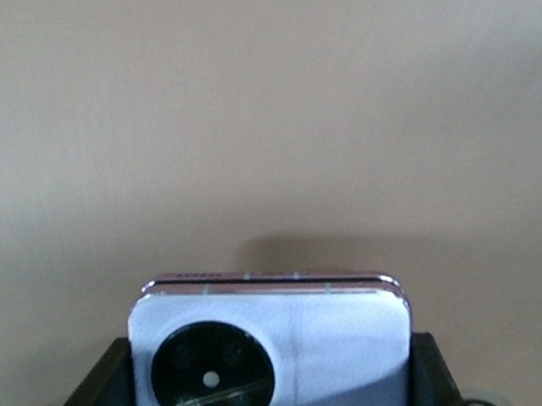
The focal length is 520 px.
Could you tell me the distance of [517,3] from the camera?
0.17 meters

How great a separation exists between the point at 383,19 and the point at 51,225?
0.468ft

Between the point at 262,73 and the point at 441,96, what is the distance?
0.06 meters

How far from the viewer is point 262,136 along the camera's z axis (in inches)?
7.35

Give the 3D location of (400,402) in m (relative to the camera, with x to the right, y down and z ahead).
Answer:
(0.034, 0.051, 0.137)

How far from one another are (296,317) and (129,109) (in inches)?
4.04

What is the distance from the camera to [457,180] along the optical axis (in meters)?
0.18

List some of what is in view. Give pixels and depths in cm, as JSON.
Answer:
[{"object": "pale lavender folded phone", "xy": [268, 373], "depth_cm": 13.6}]

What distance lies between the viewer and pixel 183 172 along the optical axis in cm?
19.2

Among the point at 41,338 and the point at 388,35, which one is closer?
the point at 388,35

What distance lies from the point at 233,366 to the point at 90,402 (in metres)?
0.03

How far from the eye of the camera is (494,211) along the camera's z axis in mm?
181

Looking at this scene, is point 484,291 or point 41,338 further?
point 41,338

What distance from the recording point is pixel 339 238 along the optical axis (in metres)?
0.19

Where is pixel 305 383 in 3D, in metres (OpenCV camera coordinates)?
(0.009, 0.046, 0.137)

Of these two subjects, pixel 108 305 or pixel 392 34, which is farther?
pixel 108 305

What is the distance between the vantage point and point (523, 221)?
0.18 metres

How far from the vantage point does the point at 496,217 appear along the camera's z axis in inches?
7.13
